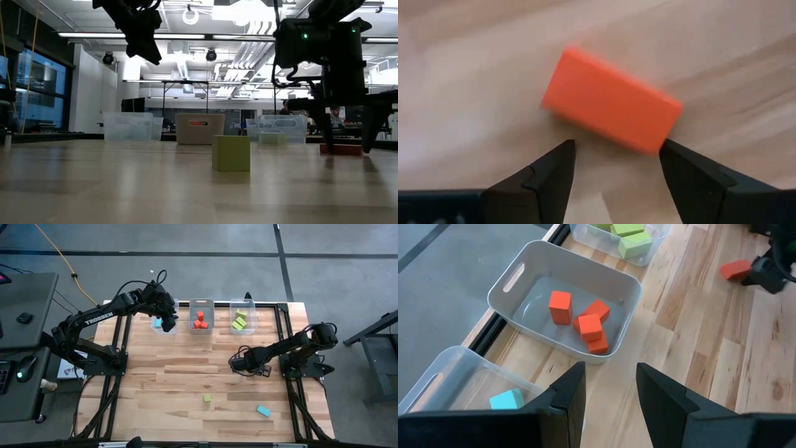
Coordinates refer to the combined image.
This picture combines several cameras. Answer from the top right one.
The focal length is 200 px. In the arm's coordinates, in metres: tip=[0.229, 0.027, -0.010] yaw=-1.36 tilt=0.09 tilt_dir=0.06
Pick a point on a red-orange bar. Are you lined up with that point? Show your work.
Red-orange bar: pixel (611, 107)
Spot straight below the gripper: (619, 142)
Offset right in the picture ≈ -0.006 m
Offset up in the picture ≈ 0.025 m
Picture right, in the arm's axes = (cos(yaw), sin(yaw)) = (cos(-1.36), sin(-1.36)) = (0.209, -0.978)
Picture up, in the arm's axes = (-sin(yaw), cos(yaw)) = (0.978, 0.209)
Move = offset right × picture right + offset up × picture up = -0.006 × (0.209, -0.978) + 0.025 × (0.978, 0.209) = (0.023, 0.011) m
Goal = tip + move = (0.229, 0.027) + (0.023, 0.011) = (0.252, 0.038) m
Length of the move = √(0.023² + 0.011²) = 0.025 m
Lined up (within 0.02 m)? 0.025 ≥ 0.02, so no
